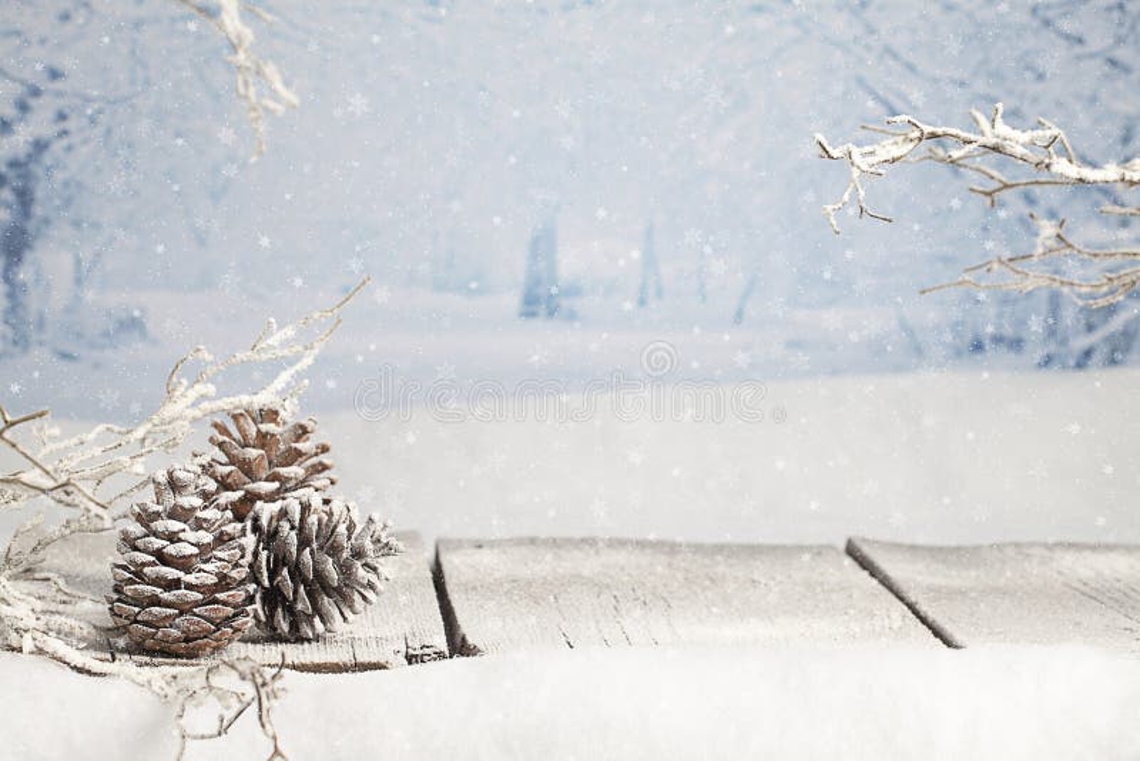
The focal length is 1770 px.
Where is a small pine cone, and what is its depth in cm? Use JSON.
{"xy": [183, 570], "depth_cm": 59.9}
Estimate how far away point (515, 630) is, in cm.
66.8
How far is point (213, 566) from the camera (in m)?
0.600
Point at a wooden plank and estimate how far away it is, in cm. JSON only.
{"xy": [659, 594], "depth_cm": 71.3}
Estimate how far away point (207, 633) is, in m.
0.607
